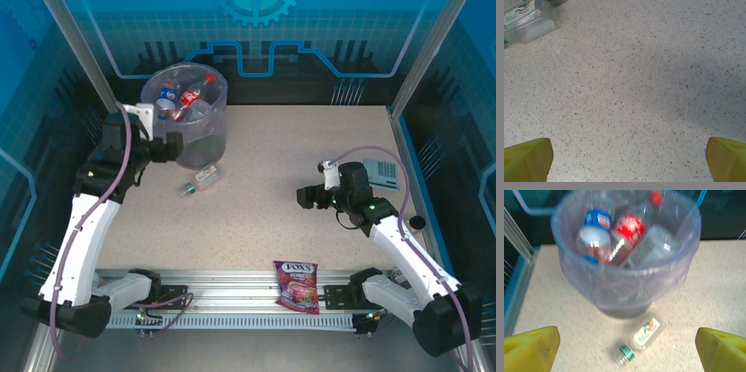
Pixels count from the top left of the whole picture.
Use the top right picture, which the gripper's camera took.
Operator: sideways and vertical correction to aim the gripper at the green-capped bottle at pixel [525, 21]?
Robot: 197 millimeters to the left / 23 millimeters up
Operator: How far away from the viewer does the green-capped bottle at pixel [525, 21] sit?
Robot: About 341 millimeters
